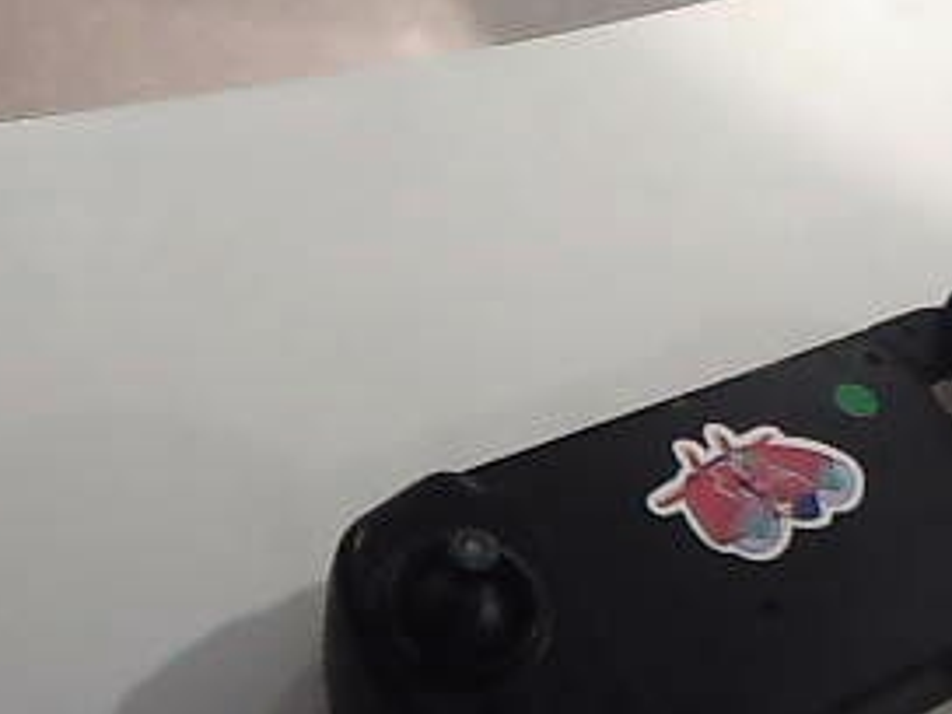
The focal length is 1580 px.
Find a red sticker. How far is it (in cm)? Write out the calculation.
Location: (750, 488)
Endpoints: (676, 463), (835, 519)
Span in pixels = sqrt((835 - 676)^2 + (519 - 463)^2) = 169 px
True span: about 3.7 cm
Depth = focal length * true span / span in pixels = 1580 * 3.7 / 169 = 34.6 cm
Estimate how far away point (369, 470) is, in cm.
36.8
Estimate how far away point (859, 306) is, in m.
0.44
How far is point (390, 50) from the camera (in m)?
1.52
